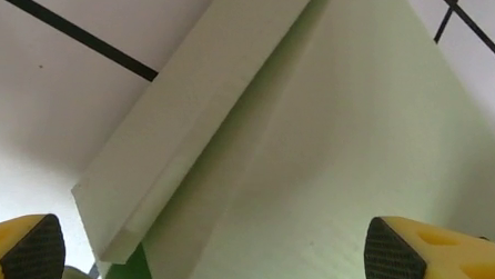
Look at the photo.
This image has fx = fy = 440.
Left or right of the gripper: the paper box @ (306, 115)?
right

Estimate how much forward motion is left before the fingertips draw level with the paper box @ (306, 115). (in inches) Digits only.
1.1

